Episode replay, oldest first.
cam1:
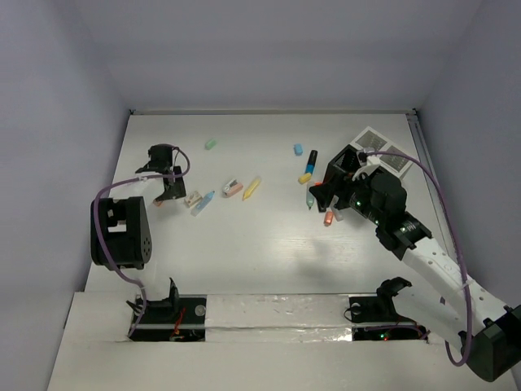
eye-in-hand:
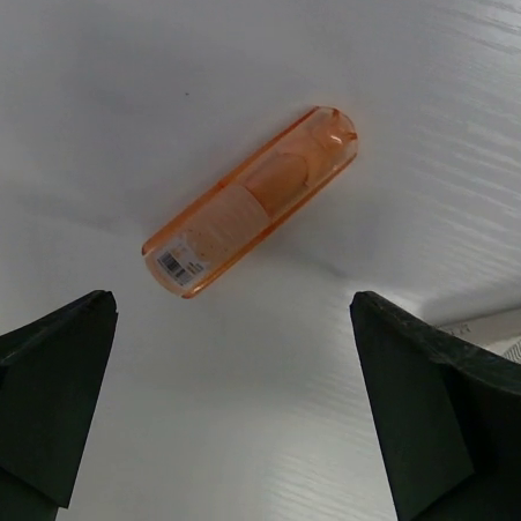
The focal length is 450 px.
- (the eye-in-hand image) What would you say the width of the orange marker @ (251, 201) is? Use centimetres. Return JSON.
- {"answer_cm": 2.5}
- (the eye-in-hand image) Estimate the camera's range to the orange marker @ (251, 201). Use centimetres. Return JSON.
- {"answer_cm": 14.8}
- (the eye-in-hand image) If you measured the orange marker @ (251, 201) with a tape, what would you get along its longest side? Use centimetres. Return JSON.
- {"answer_cm": 8.7}
